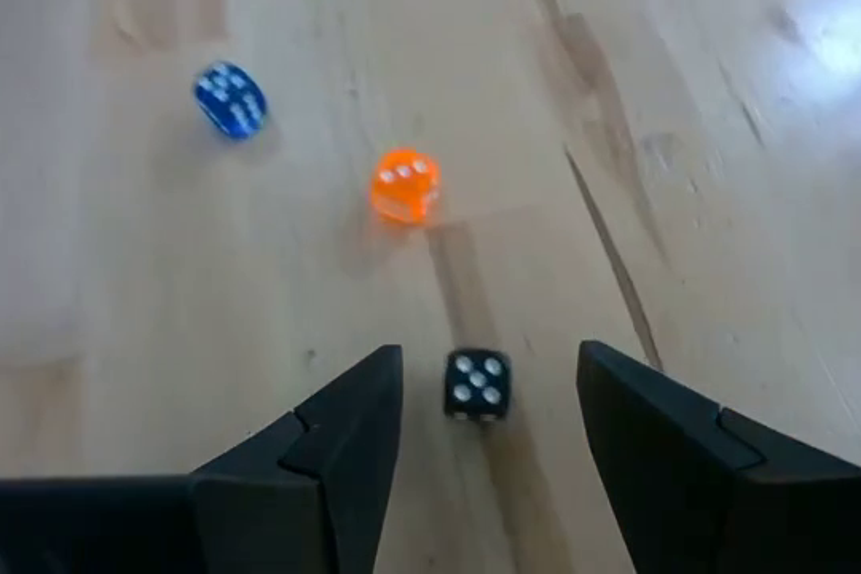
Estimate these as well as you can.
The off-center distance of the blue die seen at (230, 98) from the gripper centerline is 69 millimeters left.
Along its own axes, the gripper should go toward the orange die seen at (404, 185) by 22 millimeters left and 34 millimeters up.
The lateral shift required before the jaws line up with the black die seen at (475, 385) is 5 millimeters left.
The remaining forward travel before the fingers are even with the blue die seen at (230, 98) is 50 millimeters.
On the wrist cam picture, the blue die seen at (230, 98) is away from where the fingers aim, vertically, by 54 millimeters up.
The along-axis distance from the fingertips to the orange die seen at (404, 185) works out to 31 millimeters.
